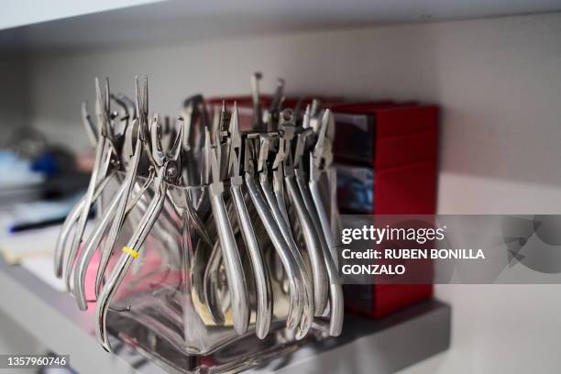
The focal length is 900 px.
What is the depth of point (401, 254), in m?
0.61
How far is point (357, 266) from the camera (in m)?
0.60
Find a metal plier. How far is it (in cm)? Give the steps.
Pixel: (147, 223)
Edges: (97, 336), (181, 118)
Size in the image = √((181 − 97)² + (336 − 118)²) = 234 px
Actual size ≈ 13.8 cm
Distance = focal length × actual size ÷ size in the image = 900 × 13.8 ÷ 234 = 53.1 cm
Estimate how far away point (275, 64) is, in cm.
80.1
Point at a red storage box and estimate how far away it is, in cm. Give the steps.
Pixel: (392, 181)
Edges: (387, 313), (390, 103)
Size in the image = √((390 − 387)² + (313 − 103)²) = 210 px
Actual size ≈ 14.7 cm
Distance = focal length × actual size ÷ size in the image = 900 × 14.7 ÷ 210 = 63.0 cm
